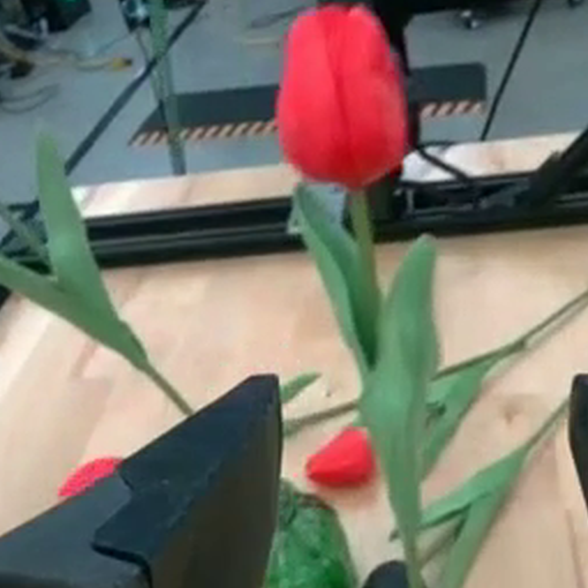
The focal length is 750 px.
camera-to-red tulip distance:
18.9 cm
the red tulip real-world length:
4.7 cm
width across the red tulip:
3.3 cm
